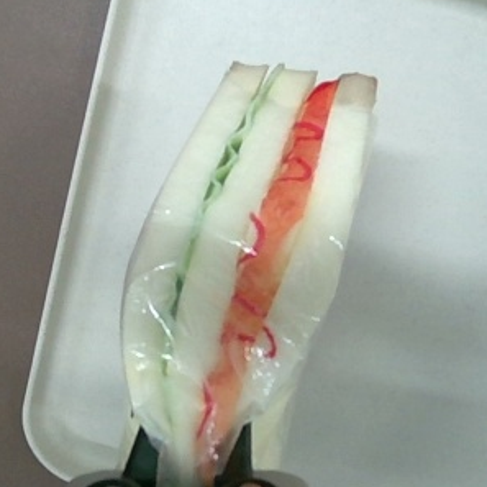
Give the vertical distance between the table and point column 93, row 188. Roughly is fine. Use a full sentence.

Point column 93, row 188 is 0 mm above the table.

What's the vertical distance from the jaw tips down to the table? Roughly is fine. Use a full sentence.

The tool tip's height over the table is 139 mm.

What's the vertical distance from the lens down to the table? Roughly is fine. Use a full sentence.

The camera is 291 mm above the table.

